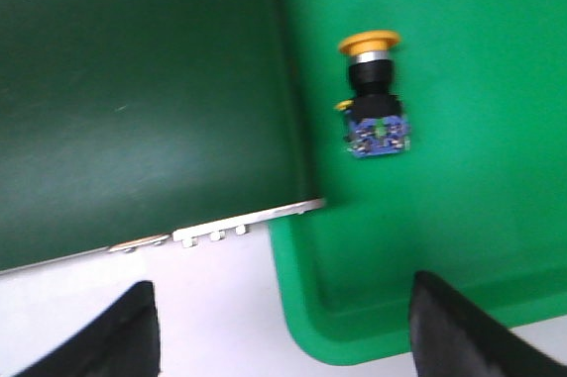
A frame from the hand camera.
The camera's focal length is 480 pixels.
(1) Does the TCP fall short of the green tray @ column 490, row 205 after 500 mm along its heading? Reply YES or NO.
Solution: NO
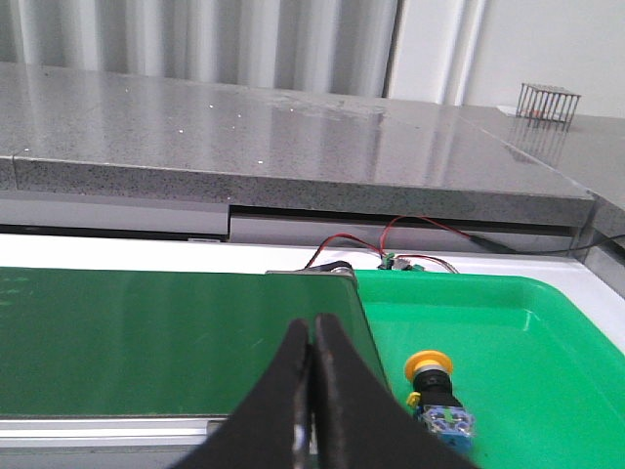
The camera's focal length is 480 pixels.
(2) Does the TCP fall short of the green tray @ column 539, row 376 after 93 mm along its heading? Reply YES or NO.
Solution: YES
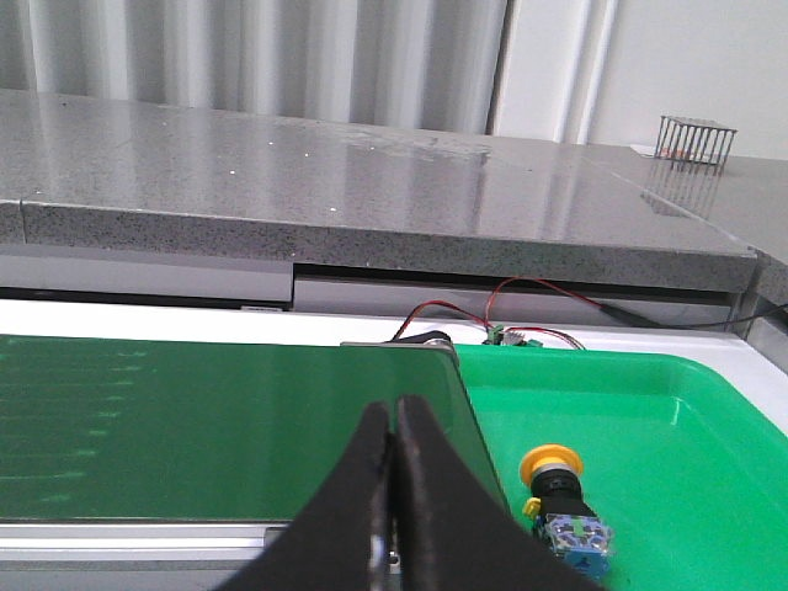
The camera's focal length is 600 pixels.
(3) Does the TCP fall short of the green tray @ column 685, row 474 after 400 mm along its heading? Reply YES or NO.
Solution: NO
